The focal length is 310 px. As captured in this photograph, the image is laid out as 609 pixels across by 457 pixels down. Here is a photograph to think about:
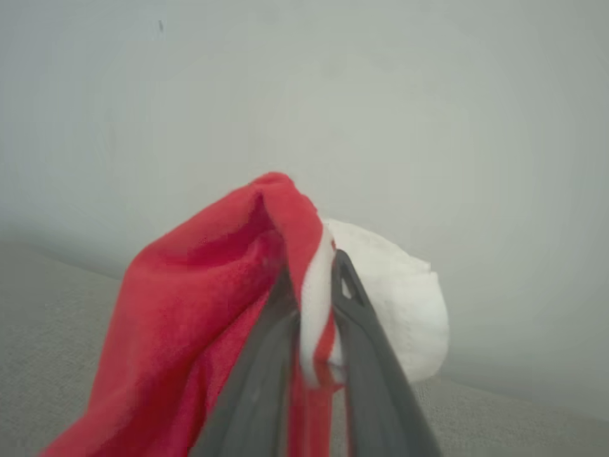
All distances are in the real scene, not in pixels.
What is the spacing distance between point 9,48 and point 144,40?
0.221 metres

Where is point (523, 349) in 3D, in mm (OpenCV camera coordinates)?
(286, 157, 372)

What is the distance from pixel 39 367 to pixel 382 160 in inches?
14.09

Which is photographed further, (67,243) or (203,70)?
(67,243)

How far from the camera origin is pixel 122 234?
51.3cm

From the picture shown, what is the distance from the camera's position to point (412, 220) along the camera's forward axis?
13.88 inches

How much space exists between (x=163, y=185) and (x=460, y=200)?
0.378 m

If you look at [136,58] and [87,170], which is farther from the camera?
[87,170]

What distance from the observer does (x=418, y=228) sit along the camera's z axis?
35.4 cm

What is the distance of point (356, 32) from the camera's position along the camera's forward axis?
0.297m

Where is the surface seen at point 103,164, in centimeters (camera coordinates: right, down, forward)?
(-28.1, -8.9, 46.4)

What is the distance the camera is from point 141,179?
45.3 centimetres

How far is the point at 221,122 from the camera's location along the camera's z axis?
0.379 m

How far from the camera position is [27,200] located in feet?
1.815

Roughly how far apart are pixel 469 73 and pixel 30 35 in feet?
1.698

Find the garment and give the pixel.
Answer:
(222, 304)

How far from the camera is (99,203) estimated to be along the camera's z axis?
19.64 inches

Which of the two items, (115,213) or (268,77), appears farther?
(115,213)
